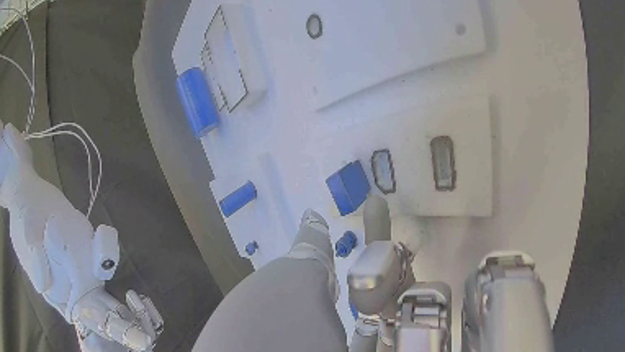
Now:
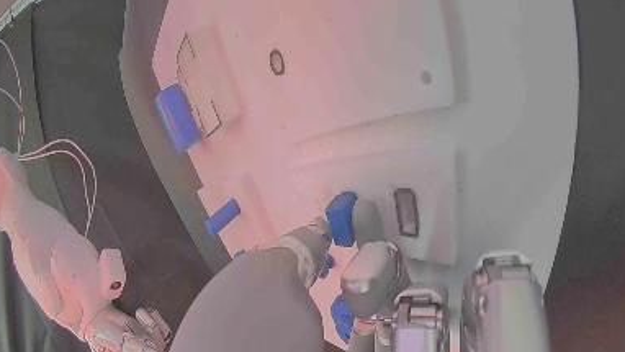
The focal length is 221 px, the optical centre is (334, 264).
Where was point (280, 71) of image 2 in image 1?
[317, 34]
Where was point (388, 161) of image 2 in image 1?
[424, 111]
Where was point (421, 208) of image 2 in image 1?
[457, 157]
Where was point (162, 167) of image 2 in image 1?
[171, 167]
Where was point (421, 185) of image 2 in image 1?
[458, 132]
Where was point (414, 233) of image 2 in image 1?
[450, 185]
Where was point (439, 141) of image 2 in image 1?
[472, 90]
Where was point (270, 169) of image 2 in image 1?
[294, 142]
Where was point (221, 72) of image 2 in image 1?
[250, 46]
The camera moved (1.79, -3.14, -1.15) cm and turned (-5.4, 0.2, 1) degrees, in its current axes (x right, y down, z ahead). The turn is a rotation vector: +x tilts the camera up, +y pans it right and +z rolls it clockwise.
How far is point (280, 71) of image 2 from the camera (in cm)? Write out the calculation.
Match in image 1: (317, 34)
Lens distortion: too large to triangulate
Depth ≈ 10.7 cm
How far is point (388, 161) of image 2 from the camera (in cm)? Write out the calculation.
Match in image 1: (424, 111)
Lens distortion: too large to triangulate
Depth ≈ 10.2 cm
